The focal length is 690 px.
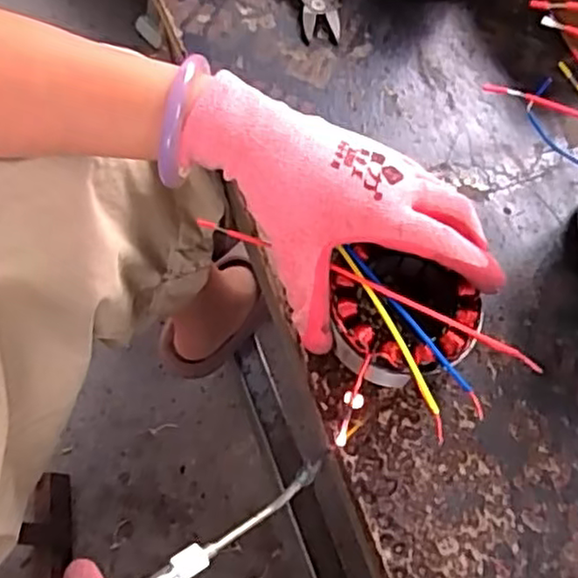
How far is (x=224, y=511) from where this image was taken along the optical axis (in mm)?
884

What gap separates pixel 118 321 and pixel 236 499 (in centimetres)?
46.2

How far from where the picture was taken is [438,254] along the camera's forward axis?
1.165ft

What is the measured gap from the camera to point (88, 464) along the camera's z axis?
0.903m

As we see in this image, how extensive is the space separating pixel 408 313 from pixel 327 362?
0.057m

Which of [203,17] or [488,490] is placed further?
[203,17]

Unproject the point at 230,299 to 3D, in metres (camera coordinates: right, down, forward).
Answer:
(-0.063, 0.011, 0.739)

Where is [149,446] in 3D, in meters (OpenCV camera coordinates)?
(-0.187, 0.211, 0.922)

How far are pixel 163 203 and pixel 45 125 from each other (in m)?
0.151

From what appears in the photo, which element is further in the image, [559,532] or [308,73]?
[308,73]

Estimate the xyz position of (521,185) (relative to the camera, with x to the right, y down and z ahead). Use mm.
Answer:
(156, -69, 458)

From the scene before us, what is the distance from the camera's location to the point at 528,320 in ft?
1.368

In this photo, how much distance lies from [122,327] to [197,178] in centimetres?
13.0

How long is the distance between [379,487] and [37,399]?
24.5 cm

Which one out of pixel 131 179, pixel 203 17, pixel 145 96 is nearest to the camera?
pixel 145 96

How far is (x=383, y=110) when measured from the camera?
18.71 inches

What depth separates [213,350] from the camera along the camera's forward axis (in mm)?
779

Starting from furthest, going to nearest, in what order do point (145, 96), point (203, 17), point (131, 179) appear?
point (203, 17) → point (131, 179) → point (145, 96)

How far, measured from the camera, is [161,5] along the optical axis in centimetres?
50.7

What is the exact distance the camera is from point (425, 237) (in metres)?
0.352

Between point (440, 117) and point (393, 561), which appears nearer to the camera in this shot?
point (393, 561)

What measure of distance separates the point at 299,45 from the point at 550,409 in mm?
299

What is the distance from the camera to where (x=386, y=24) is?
51.7 cm
